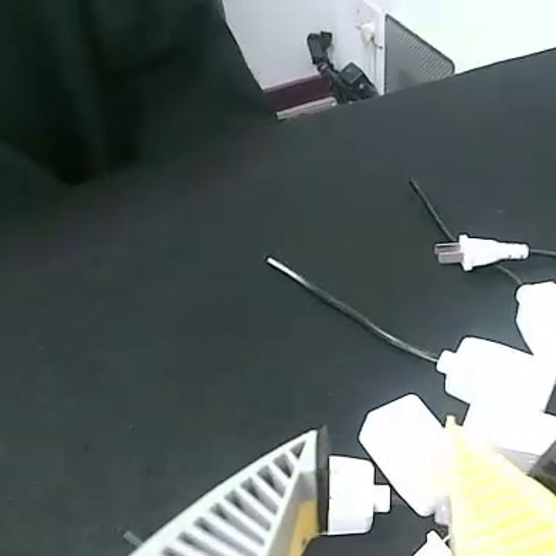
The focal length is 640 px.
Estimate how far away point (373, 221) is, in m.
0.38
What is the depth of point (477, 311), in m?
0.34
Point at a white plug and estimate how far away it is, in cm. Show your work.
Pixel: (468, 251)
Opposite edges: (434, 247), (511, 259)
Size in pixels = √((511 − 434)² + (259 − 247)²) = 78 px
True size ≈ 4.3 cm
Depth = focal length × true size / size in pixels = 640 × 4.3 / 78 = 35.3 cm
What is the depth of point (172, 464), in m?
0.29
